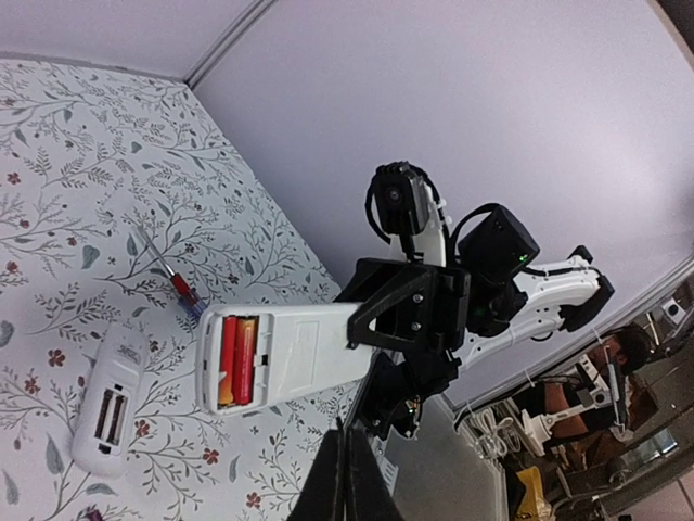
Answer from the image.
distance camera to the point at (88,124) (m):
0.410
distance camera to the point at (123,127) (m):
0.470
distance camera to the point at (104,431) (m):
0.222
